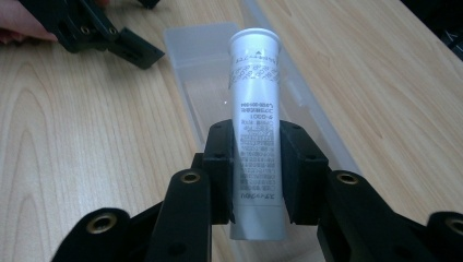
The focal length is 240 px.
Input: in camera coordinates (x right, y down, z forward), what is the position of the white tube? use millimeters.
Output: 10, -6, 97
